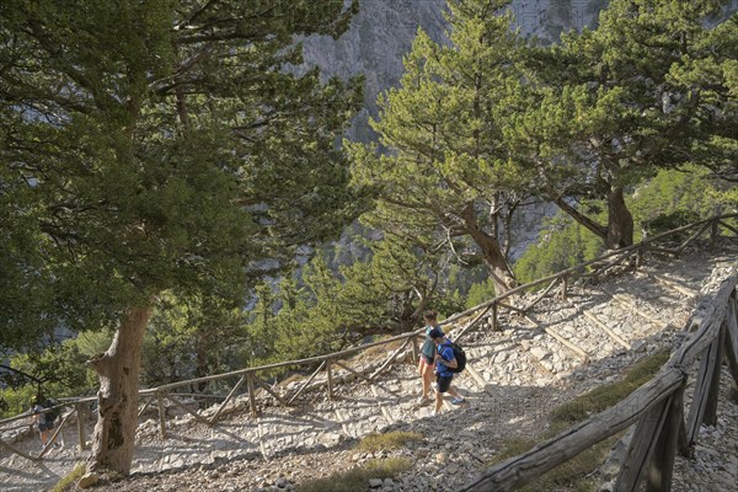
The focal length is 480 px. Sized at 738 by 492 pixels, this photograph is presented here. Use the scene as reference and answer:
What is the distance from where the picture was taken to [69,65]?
5.17 meters

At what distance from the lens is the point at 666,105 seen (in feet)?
49.8

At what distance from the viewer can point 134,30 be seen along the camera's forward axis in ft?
18.3

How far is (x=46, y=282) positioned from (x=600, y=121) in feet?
41.5

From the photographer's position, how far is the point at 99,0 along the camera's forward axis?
5.00m

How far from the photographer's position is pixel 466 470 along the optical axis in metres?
6.47

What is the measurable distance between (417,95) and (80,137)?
1151 cm

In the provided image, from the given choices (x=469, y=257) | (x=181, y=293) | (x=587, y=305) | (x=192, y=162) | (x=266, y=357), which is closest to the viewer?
(x=192, y=162)

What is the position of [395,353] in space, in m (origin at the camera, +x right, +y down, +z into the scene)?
(0.66, 2.70, 12.12)

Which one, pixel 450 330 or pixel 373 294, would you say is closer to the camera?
pixel 450 330

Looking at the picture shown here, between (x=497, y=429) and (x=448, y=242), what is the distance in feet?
34.0

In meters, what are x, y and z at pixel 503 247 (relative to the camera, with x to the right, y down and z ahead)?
(5.27, 0.07, 18.88)

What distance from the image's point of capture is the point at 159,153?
23.7 feet

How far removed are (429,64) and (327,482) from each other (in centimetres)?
1444

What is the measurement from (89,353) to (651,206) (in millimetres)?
75949

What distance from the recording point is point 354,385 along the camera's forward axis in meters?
12.2

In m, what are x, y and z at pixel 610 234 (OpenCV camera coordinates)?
(8.77, -0.42, 17.52)

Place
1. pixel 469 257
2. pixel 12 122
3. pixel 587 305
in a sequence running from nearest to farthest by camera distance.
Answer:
pixel 12 122
pixel 587 305
pixel 469 257

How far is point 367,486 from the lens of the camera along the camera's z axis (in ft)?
19.8

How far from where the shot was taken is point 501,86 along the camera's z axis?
15656mm

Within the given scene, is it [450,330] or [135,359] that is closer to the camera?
[135,359]

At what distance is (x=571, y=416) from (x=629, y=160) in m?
11.0

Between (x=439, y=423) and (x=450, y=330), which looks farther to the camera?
(x=450, y=330)
